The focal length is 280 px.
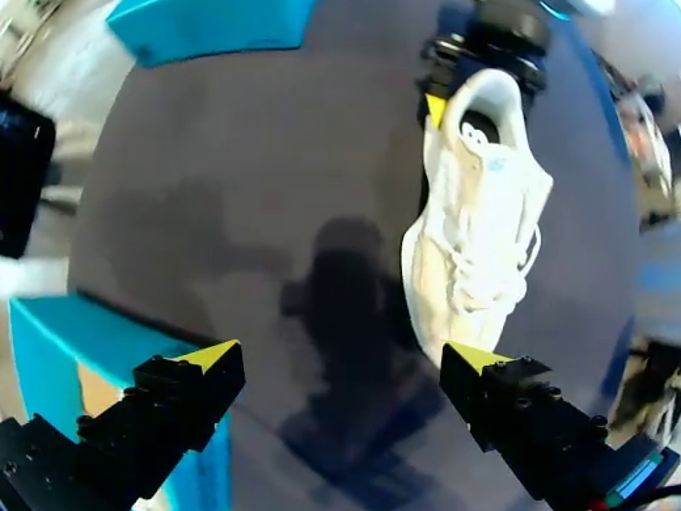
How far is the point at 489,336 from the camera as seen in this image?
204 mm

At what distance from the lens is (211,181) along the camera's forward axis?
11.56 inches

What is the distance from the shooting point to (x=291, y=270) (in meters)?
0.285

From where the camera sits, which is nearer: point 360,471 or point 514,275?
point 514,275

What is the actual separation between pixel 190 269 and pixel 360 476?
326mm

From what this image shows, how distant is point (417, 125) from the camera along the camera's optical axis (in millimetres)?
295

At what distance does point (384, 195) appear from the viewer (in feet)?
0.949

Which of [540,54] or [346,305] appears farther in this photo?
[346,305]

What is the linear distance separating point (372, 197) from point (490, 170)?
13.5cm

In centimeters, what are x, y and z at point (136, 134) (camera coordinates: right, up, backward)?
(-30.7, 17.6, -30.2)

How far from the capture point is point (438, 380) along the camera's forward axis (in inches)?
10.76

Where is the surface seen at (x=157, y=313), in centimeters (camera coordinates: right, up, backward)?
(-22.4, -7.4, -28.2)

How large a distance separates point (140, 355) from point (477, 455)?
408 millimetres

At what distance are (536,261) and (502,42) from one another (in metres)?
0.252

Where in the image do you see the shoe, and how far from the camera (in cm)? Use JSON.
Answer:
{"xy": [478, 222], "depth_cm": 18.6}

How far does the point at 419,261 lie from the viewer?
242 millimetres

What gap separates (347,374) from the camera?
27.6cm
